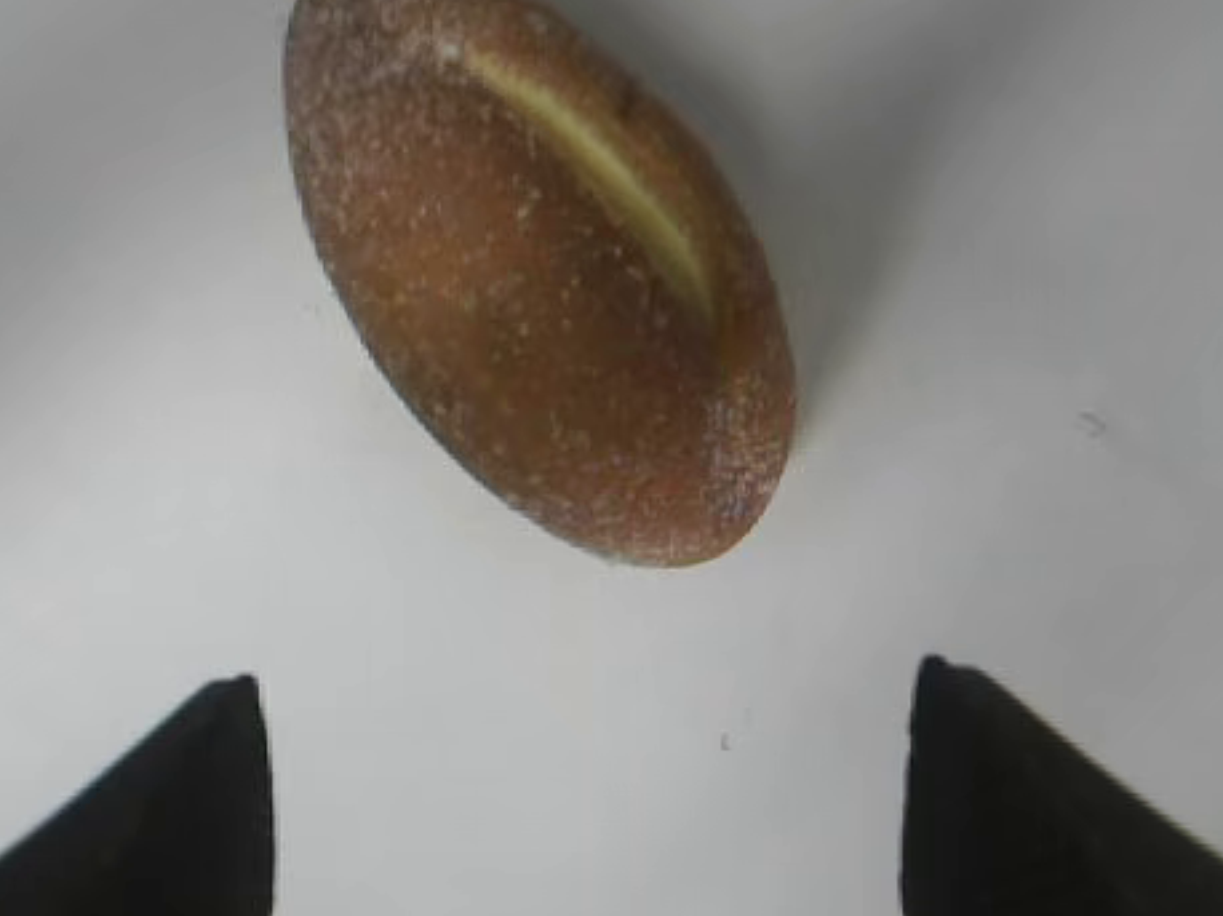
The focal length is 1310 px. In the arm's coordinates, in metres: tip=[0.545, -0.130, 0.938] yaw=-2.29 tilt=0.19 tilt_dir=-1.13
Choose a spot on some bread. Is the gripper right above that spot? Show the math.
Bread: pixel (548, 271)
Spot straight below the gripper: (532, 500)
Error right in the picture ~ 0.003 m
Error up in the picture ~ 0.038 m
Picture right, in the arm's axes = (cos(yaw), sin(yaw)) = (cos(-2.29), sin(-2.29)) = (-0.659, -0.752)
Picture up, in the arm's axes = (-sin(yaw), cos(yaw)) = (0.752, -0.659)
Move = error right * picture right + error up * picture up = 0.003 * (-0.659, -0.752) + 0.038 * (0.752, -0.659) = (0.027, -0.027) m
New position = tip + move = (0.545, -0.130) + (0.027, -0.027) = (0.572, -0.157) m
Distance to move = sqrt(0.027**2 + (-0.027)**2) = 0.038 m
Lined up (within 0.02 m)? 0.038 >= 0.02, so no
